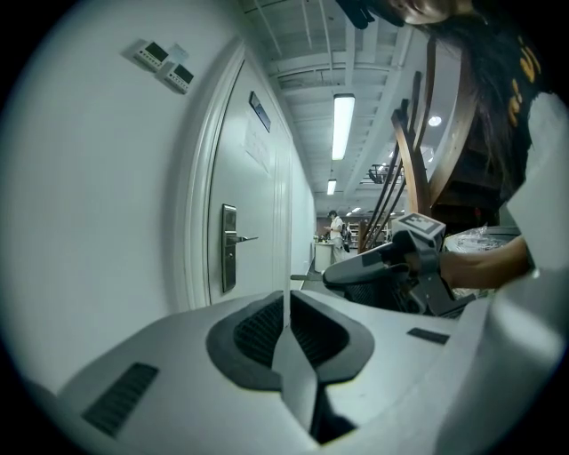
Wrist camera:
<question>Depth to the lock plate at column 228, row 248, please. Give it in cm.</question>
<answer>47 cm</answer>
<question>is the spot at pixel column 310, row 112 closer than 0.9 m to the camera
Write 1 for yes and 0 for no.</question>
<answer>0</answer>
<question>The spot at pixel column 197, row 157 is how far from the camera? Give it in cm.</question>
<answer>32 cm</answer>
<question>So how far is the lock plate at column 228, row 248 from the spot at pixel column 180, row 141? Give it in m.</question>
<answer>0.38 m</answer>
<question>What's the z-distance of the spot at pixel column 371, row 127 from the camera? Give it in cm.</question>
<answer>152 cm</answer>
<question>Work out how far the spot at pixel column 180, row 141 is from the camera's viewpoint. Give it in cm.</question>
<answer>27 cm</answer>
